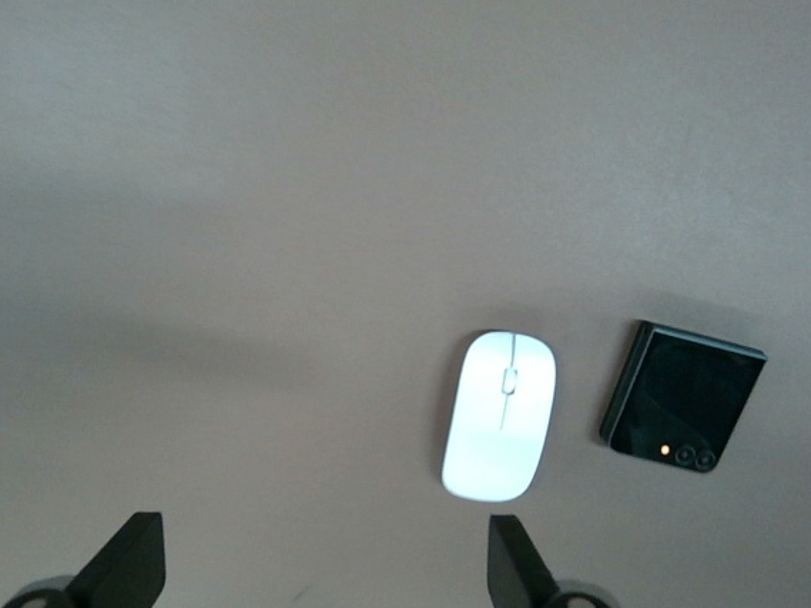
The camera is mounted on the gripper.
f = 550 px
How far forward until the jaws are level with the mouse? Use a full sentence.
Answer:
Counting only the direction the gripper points, the mouse is ahead of the jaw tips by 162 millimetres.
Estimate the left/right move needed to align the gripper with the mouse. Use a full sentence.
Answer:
The arm's lateral step to align the jaws with the mouse is 96 millimetres to the right.
